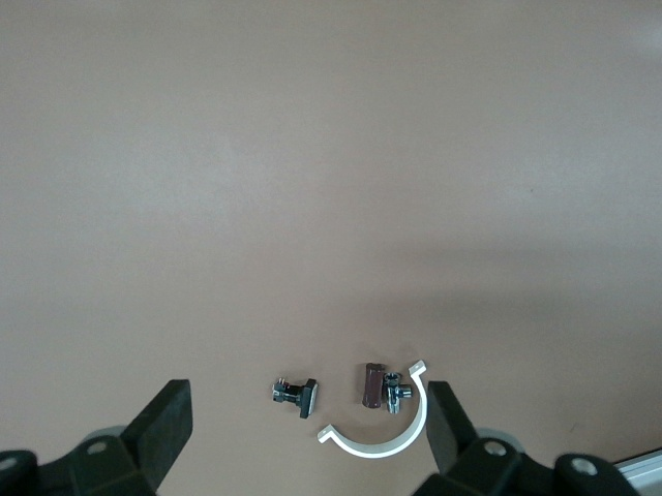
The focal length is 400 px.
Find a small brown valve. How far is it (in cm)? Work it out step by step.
Location: (372, 383)
Edge pixels: (371, 408), (375, 364)
Apparent span = √((375 - 371)² + (408 - 364)²) = 44 px
Actual span ≈ 6.6 cm
Depth = focal length · actual span / apparent span = 400 · 6.6 / 44 = 60.0 cm
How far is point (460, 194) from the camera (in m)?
0.59
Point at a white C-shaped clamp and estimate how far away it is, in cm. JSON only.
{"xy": [381, 452], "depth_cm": 61.4}
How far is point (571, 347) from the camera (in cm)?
61.9
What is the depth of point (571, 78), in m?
0.58
